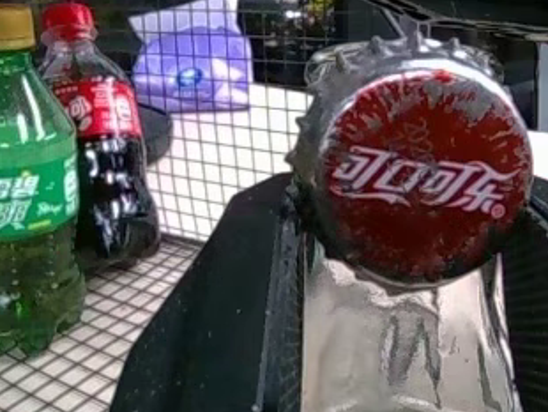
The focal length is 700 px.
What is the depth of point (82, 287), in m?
0.351
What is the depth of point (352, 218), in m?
0.082
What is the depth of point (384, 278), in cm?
8.4
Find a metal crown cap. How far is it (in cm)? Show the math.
Pixel: (412, 158)
Edges: (385, 40), (436, 281)
Size in the image = sqrt((436 - 385)^2 + (281 - 40)^2) = 246 px
Actual size: about 2.9 cm
Distance from the camera = focal length * actual size / size in the image = 700 * 2.9 / 246 = 8.3 cm
